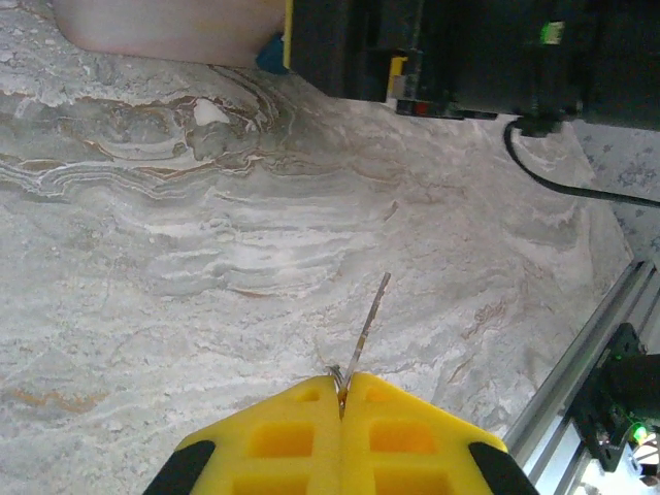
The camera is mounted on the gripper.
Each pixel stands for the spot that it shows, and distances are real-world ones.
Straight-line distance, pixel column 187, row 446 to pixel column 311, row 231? 205 mm
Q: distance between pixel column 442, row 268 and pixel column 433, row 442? 276 mm
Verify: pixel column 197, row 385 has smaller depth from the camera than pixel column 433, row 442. nope
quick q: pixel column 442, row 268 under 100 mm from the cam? nope
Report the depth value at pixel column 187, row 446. 63 mm
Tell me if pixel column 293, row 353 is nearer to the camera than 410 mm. yep
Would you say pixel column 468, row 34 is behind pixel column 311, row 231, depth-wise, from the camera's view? nope
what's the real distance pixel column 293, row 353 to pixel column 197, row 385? 56 mm
